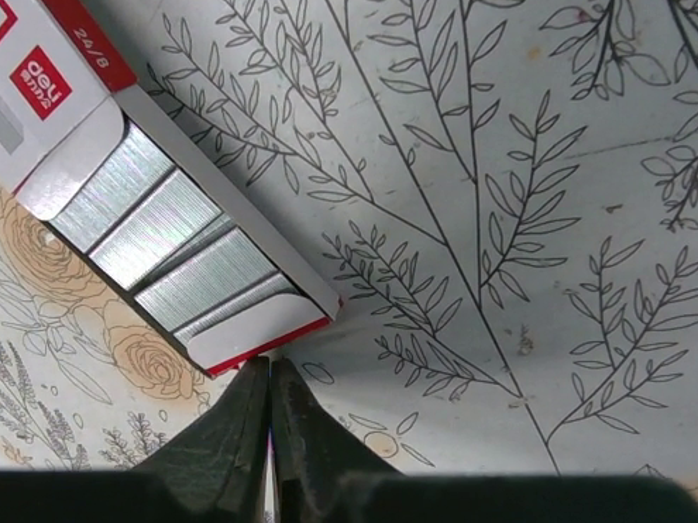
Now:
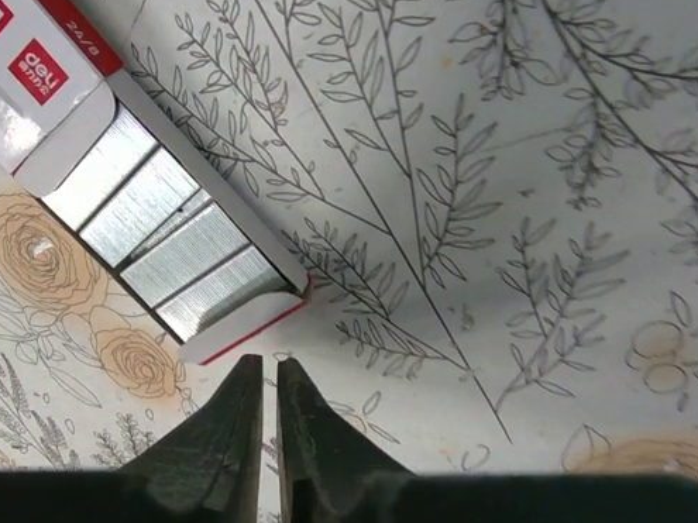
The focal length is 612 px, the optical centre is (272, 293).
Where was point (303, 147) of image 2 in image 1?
[354, 142]
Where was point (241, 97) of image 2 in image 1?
[287, 82]
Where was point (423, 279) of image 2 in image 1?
[479, 297]
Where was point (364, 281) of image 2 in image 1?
[411, 294]
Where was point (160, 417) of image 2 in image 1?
[174, 419]
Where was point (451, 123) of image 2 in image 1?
[532, 124]
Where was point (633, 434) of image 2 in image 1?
out of view
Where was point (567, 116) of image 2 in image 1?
[674, 123]
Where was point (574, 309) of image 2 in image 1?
[652, 341]
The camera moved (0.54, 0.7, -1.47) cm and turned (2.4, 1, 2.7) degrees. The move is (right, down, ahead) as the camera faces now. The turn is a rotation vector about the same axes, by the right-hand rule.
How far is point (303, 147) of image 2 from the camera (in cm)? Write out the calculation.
In image 1: (354, 142)
Lens distortion: small
Corrected for the turn = (354, 142) rotated by (-2.4, -1, -2.7) degrees = (336, 166)
Parallax in x = 336 - 303 = 33 px
Pixels from centre = 336 - 272 = 64 px
Depth = (focal length × move right - pixels from centre × move ahead) / parallax = (612 × 0.54 - 64 × (-1.47)) / 33 = (330.48 - (-94.08)) / 33 = 424.56 / 33 = 12.9 cm
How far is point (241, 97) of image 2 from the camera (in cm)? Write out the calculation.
In image 1: (287, 82)
Lens distortion: small
Corrected for the turn = (287, 82) rotated by (-2.4, -1, -2.7) degrees = (267, 110)
Parallax in x = 267 - 241 = 26 px
Pixels from centre = 267 - 272 = -5 px
Depth = (focal length × move right - pixels from centre × move ahead) / parallax = (612 × 0.54 - (-5) × (-1.47)) / 26 = (330.48 - 7.35) / 26 = 323.13 / 26 = 12.4 cm
